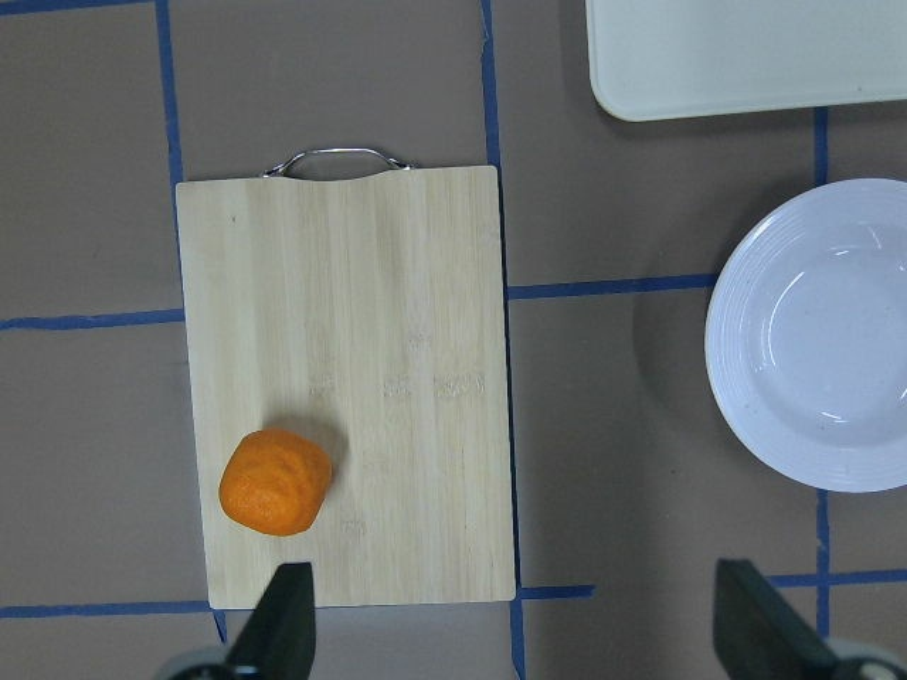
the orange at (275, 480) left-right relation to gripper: Left.
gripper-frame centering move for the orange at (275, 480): Left by 0.135 metres and down by 0.066 metres.
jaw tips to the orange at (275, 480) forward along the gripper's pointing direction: 0.270 metres.
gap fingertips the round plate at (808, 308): 0.424 metres.
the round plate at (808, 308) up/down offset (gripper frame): Up by 0.045 metres.
